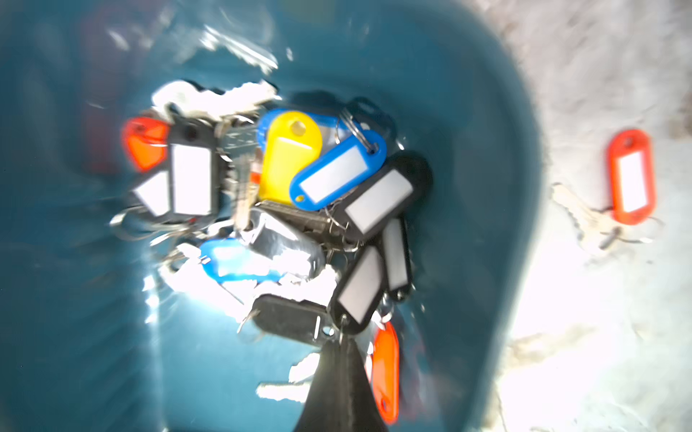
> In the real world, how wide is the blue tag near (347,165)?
A gripper closing on the blue tag near (347,165) needs an opening of about 0.019 m.
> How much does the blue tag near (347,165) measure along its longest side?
A ruler laid along the blue tag near (347,165) would read about 0.049 m.
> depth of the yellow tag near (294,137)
The yellow tag near (294,137) appears at a camera distance of 0.099 m.
